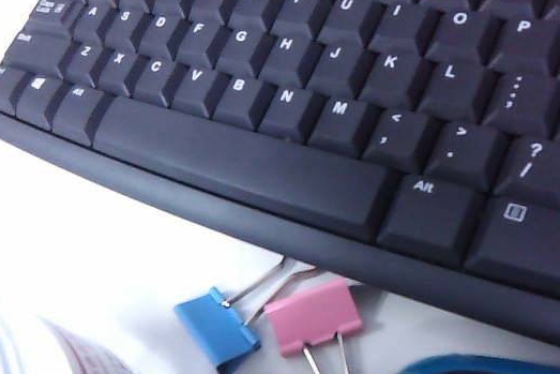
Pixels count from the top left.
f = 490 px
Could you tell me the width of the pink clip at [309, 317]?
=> 15 mm
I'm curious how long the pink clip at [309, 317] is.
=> 25 mm
